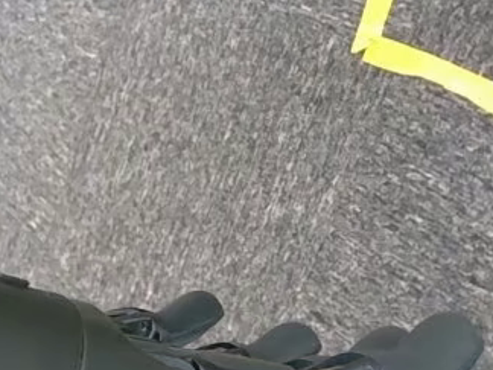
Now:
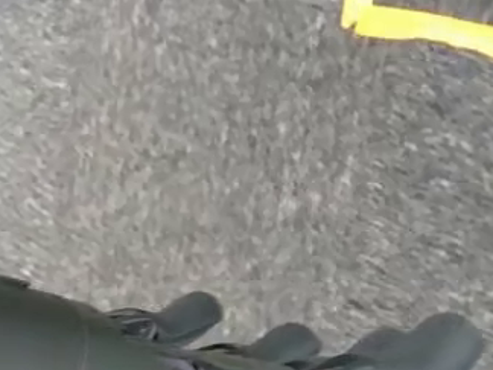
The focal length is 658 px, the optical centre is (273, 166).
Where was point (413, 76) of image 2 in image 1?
[407, 112]
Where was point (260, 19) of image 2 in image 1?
[279, 29]
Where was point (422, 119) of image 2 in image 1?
[407, 154]
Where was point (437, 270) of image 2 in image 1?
[396, 299]
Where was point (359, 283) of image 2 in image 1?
[324, 298]
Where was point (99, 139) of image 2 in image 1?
[117, 113]
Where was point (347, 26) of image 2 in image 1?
[356, 52]
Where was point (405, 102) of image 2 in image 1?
[395, 135]
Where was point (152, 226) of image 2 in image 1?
[151, 205]
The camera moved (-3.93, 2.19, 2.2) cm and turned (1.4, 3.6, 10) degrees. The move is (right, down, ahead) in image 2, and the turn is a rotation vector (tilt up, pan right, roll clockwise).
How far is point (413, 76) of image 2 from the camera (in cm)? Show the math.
Match in image 1: (407, 112)
Lens distortion: small
Corrected for the turn = (407, 112) rotated by (-1.4, -3.6, -10) degrees = (355, 110)
Parallax in x = 355 - 413 = -58 px
Pixels from centre = 355 - 273 = 82 px
Depth = (focal length · move right - pixels from centre · move ahead) / parallax = (658 · (-3.93) - 82 · 2.2) / (-58) = (-2585.94 - 180.4) / (-58) = -2766.34 / (-58) = 47.7 cm
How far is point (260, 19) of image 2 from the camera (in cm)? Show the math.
Match in image 1: (279, 29)
Lens distortion: small
Corrected for the turn = (279, 29) rotated by (-1.4, -3.6, -10) degrees = (215, 50)
Parallax in x = 215 - 260 = -45 px
Pixels from centre = 215 - 273 = -58 px
Depth = (focal length · move right - pixels from centre · move ahead) / parallax = (658 · (-3.93) - (-58) · 2.2) / (-45) = (-2585.94 - (-127.6)) / (-45) = -2458.34 / (-45) = 54.6 cm
